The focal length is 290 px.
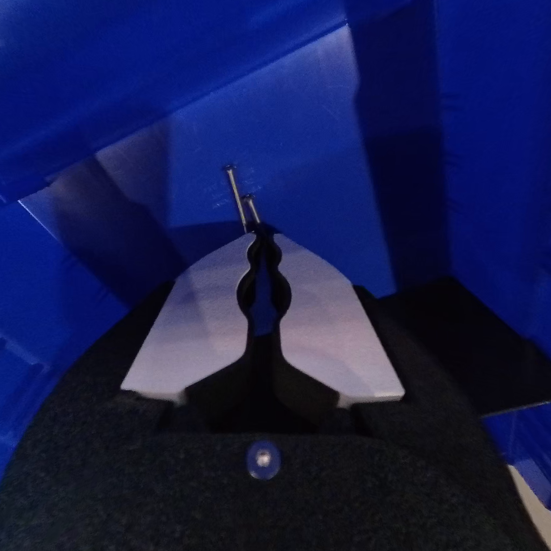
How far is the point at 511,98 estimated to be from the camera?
0.276ft

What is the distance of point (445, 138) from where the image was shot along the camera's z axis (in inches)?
4.74

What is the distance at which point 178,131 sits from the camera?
0.113m

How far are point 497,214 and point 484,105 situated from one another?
40mm

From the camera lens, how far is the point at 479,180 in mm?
112

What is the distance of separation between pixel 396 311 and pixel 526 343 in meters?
0.054

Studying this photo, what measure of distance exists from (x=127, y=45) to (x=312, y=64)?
92 mm

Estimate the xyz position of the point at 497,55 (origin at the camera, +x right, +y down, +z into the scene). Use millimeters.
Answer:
(63, -63, 82)

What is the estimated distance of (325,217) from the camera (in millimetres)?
142

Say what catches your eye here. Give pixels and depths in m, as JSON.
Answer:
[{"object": "bin", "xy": [295, 62], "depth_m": 0.102}]

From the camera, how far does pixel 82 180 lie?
0.403 feet

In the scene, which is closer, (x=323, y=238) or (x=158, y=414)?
(x=158, y=414)

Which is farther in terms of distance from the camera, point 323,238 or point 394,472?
point 323,238

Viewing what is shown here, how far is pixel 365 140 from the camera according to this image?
4.75 inches

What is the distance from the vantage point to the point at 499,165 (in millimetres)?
100

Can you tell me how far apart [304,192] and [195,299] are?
0.075 metres

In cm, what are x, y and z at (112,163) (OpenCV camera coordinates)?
(-7.0, -4.8, 11.9)
